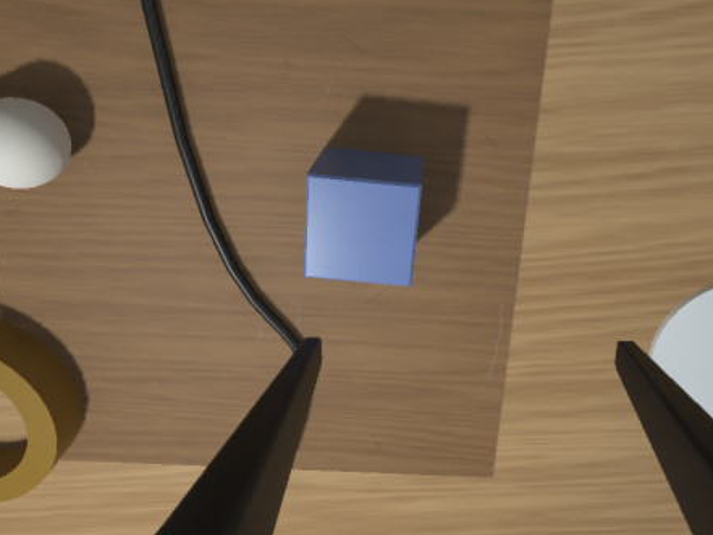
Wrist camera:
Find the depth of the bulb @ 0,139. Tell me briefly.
It's roughly 0.236 meters from the lens.
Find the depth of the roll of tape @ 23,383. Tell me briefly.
It's roughly 0.294 meters from the lens.
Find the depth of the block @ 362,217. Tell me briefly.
It's roughly 0.240 meters from the lens.
